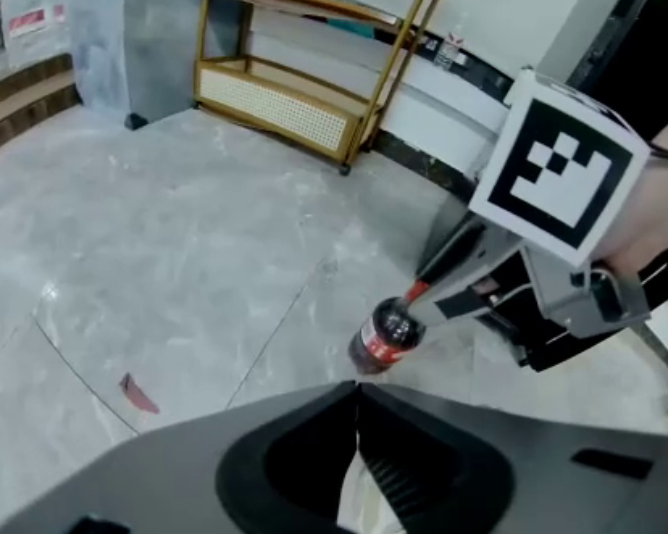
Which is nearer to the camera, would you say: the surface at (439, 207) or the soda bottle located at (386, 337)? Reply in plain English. Pretty sure it's the soda bottle located at (386, 337).
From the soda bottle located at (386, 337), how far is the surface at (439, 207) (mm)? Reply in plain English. About 762 millimeters.
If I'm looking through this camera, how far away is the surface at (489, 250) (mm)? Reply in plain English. 133 millimeters.
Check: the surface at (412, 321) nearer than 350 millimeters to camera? Yes.
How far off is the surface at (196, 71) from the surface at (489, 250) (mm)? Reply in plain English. approx 1098 millimeters
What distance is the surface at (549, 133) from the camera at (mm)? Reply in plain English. I'd estimate 73 millimeters.
